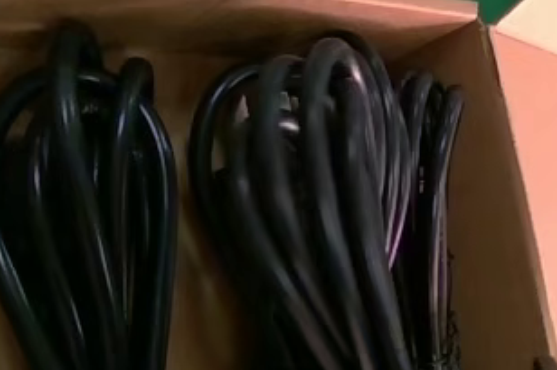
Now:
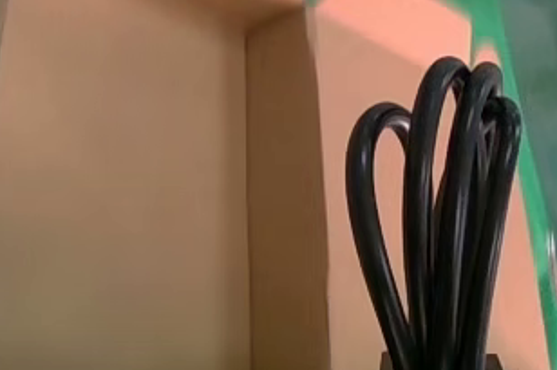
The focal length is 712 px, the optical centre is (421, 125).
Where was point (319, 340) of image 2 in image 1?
out of view
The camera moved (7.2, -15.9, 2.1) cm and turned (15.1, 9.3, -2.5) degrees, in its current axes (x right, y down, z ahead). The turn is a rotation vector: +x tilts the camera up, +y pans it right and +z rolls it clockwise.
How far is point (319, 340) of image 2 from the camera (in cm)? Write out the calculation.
Match in image 1: out of view, so can't triangulate
Depth ≈ 36.4 cm
